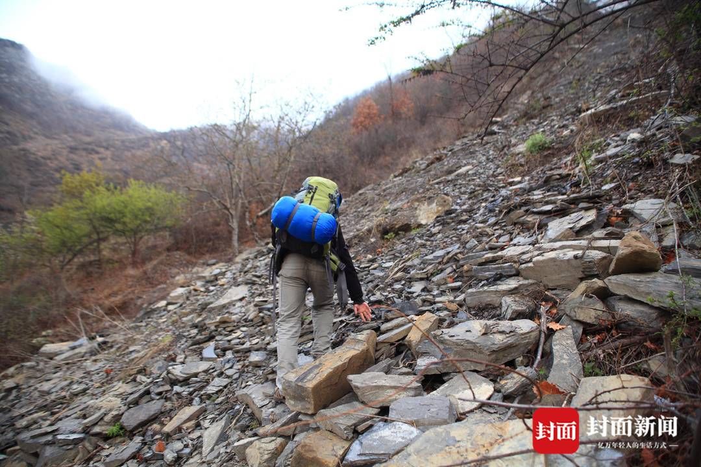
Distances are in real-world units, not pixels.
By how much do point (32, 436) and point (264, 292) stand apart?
122 inches

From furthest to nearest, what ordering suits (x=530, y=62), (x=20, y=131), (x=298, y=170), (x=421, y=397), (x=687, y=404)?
(x=20, y=131), (x=298, y=170), (x=530, y=62), (x=421, y=397), (x=687, y=404)

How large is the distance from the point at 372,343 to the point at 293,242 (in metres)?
1.01

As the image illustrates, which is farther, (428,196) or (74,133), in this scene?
(74,133)

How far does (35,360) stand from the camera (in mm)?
5465

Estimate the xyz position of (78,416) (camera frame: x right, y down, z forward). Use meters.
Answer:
(-3.08, 2.07, 3.41)

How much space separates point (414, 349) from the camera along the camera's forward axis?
7.29ft

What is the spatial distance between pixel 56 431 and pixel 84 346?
311 centimetres

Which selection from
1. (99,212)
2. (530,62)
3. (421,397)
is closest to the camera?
(421,397)

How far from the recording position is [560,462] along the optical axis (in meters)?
1.11

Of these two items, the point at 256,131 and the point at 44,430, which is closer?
the point at 44,430

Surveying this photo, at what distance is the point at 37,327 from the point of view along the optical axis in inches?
257

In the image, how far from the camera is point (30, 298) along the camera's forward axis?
23.1 ft

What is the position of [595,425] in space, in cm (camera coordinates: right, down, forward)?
(96, 75, 118)

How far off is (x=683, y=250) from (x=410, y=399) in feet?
7.19

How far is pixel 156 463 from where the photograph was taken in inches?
101

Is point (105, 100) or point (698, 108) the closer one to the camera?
point (698, 108)

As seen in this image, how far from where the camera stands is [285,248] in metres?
2.42

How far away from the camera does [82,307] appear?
25.8 feet

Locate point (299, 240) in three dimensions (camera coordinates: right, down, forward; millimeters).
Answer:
(-394, 53, 2332)

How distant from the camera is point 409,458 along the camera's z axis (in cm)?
130

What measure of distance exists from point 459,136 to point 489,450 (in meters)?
12.3

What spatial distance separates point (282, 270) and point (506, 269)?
6.64 feet
